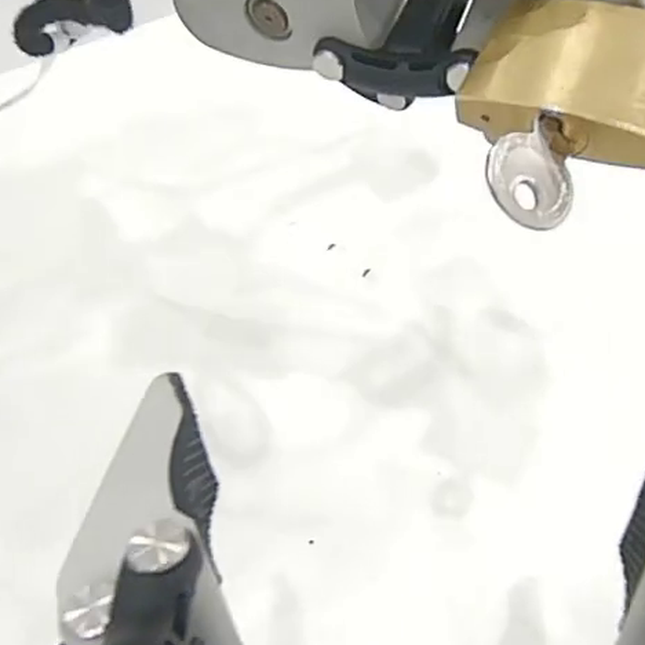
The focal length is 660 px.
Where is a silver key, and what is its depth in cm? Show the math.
Location: (529, 183)
Opposite edges: (501, 138), (558, 224)
Apparent size = √((558 − 501)² + (224 − 138)²) = 103 px
Real size ≈ 2.1 cm
Depth = focal length × real size / apparent size = 660 × 2.1 / 103 = 13.5 cm
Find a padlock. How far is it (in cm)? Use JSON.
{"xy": [593, 82], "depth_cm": 12.7}
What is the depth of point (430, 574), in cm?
25.4
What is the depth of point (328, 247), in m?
0.321
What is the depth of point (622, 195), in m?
0.328
